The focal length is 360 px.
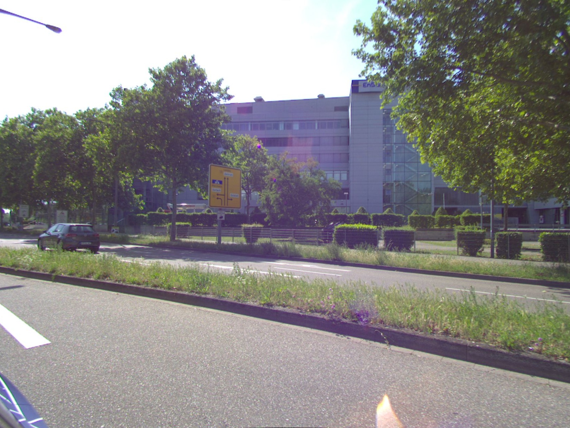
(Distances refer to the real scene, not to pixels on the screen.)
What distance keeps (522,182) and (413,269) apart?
35.1 ft

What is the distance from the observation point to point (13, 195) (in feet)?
156

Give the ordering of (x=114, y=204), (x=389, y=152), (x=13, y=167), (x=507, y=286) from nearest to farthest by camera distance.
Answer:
(x=507, y=286) < (x=114, y=204) < (x=13, y=167) < (x=389, y=152)

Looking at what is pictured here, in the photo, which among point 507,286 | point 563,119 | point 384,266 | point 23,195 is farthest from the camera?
point 23,195

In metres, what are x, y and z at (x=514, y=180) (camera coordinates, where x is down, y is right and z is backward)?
(-1.75, 12.40, -19.06)

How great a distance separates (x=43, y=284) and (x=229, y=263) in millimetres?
6915

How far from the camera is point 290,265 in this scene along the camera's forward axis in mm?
14168

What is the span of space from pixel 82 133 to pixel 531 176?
3806cm

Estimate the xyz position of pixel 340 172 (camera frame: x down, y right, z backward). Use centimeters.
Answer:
(-880, 1197, -7661)

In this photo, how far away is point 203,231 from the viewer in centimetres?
4638

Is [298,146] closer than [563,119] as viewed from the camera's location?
No

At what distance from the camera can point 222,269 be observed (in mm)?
12119

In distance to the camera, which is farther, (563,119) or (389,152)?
(389,152)

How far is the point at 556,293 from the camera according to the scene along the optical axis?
856 cm

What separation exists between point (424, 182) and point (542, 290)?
6756 centimetres

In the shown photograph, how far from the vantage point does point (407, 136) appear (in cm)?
1587

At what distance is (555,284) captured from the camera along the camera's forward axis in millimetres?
9702

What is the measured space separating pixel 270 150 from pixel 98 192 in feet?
142

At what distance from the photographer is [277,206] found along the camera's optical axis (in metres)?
35.7

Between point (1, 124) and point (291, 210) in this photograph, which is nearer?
point (291, 210)

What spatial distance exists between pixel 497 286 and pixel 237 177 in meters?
17.3

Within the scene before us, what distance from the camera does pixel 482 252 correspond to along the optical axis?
1998 centimetres

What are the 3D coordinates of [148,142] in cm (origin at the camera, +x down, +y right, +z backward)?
(-467, -919, -2400)
